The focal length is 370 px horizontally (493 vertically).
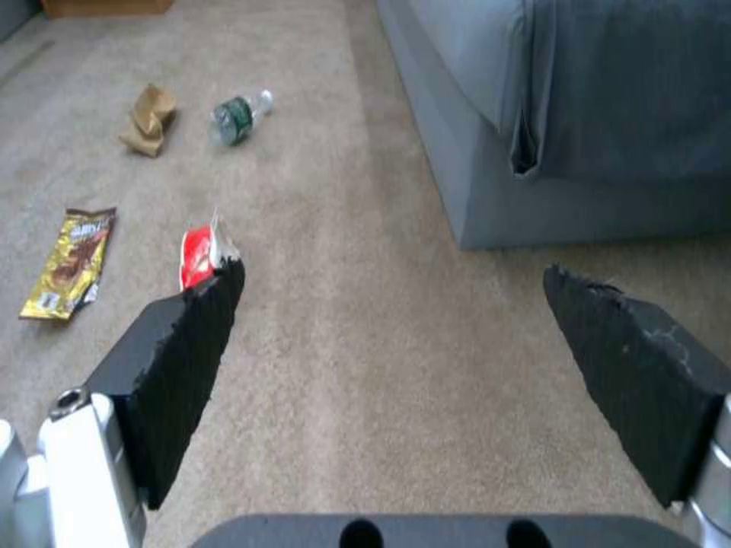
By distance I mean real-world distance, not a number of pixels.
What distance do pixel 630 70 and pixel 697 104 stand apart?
3.96 inches

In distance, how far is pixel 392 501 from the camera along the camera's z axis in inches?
14.92

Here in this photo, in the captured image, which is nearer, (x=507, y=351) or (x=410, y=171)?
(x=507, y=351)

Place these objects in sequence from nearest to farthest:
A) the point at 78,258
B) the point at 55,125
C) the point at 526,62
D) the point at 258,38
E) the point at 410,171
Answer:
the point at 526,62 < the point at 78,258 < the point at 410,171 < the point at 55,125 < the point at 258,38

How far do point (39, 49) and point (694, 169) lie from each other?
1.680 m

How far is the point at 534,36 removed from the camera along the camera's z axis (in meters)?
0.371

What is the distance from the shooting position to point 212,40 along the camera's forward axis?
1220mm

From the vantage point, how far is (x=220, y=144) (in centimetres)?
81.4

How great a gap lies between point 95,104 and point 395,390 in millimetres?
972

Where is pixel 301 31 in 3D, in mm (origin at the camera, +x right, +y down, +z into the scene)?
(-224, -632, 1266)

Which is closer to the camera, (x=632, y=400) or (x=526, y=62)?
(x=632, y=400)

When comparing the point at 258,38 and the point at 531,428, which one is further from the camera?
the point at 258,38

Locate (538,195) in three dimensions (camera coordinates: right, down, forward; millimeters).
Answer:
(249, -89, 537)

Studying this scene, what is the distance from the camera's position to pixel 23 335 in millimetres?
510

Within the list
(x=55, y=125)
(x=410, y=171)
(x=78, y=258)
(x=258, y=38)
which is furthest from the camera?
(x=258, y=38)

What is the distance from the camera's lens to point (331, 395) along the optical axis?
0.451m

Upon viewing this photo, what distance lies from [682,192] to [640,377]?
0.619 m

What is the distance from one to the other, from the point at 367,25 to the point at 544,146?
1.065 meters

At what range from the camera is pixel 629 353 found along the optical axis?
8.8 cm

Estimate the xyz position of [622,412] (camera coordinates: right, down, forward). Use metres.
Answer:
(0.064, 0.025, 0.092)

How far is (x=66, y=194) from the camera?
27.85 inches

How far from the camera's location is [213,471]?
399 mm

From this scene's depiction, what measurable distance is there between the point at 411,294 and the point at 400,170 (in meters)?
0.263
